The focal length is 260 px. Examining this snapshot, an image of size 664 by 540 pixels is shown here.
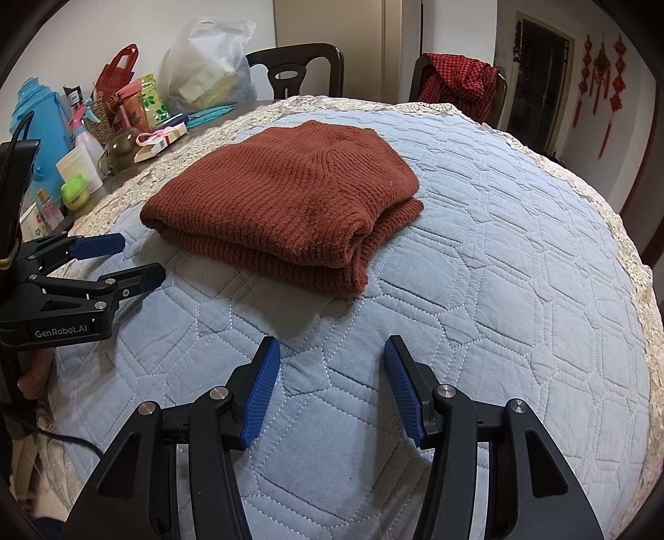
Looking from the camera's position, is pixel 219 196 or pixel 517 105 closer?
pixel 219 196

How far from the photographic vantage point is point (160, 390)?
105 mm

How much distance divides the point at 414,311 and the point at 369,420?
0.209 ft

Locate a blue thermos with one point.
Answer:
(37, 121)

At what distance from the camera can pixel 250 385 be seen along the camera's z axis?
0.082 m

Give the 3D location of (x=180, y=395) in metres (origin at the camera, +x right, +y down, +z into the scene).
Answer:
(-0.076, 0.059, 0.105)

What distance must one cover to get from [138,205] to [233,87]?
2.114ft

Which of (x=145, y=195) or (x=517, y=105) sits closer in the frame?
(x=145, y=195)

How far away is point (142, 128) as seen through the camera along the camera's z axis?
0.489 m

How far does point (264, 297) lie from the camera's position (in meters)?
0.144

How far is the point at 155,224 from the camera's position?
6.32 inches

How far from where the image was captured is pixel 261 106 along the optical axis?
0.506 meters

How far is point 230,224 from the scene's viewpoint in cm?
13.2

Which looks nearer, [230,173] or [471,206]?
[230,173]

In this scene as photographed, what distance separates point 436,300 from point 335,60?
2.666ft

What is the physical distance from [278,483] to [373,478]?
0.040 meters

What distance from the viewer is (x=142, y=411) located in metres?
0.060

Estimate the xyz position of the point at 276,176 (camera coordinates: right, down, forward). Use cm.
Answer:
(-3.6, -7.0, 16.4)
